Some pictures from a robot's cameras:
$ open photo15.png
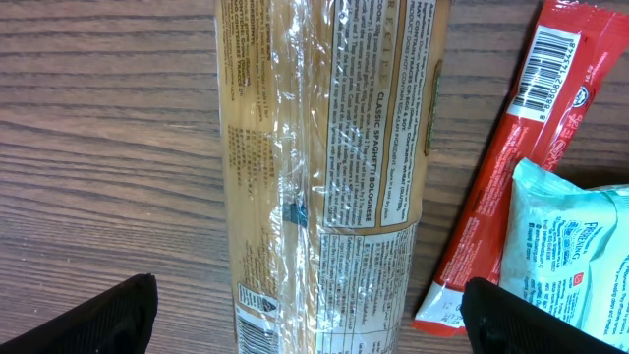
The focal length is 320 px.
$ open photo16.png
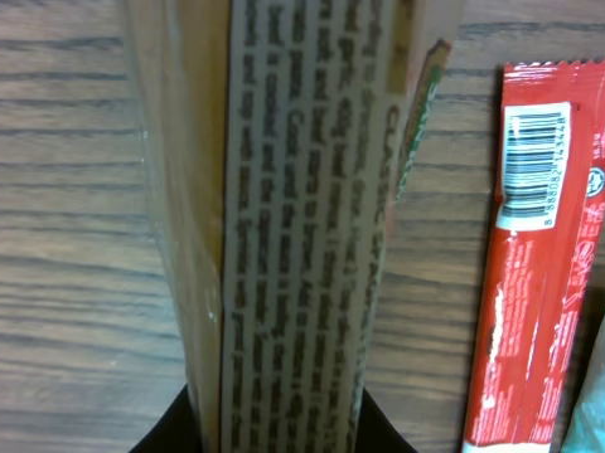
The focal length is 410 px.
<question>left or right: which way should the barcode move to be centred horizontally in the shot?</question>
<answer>Left</answer>
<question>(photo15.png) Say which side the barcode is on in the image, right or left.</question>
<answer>Right</answer>
